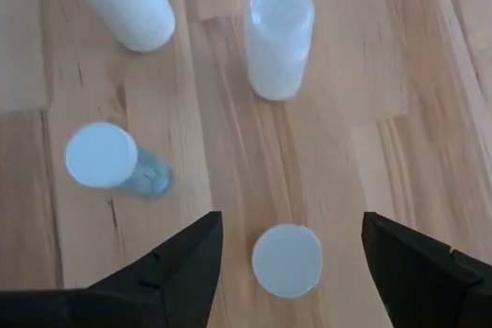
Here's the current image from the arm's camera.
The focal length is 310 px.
the capped bottle at column 285, row 260 est. width: 26 millimeters
camera depth of the capped bottle at column 285, row 260: 111 millimeters
